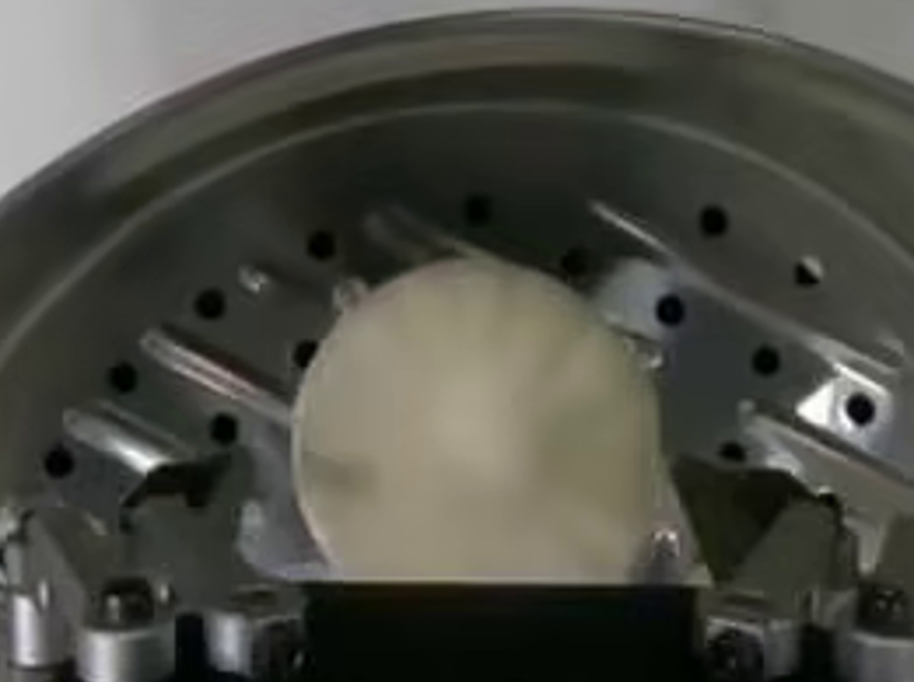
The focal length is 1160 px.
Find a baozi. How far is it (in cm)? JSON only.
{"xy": [478, 424], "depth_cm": 24.2}
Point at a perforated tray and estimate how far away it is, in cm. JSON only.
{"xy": [821, 344], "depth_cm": 26.0}
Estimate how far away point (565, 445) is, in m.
0.241
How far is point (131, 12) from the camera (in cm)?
40.5
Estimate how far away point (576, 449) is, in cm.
24.1
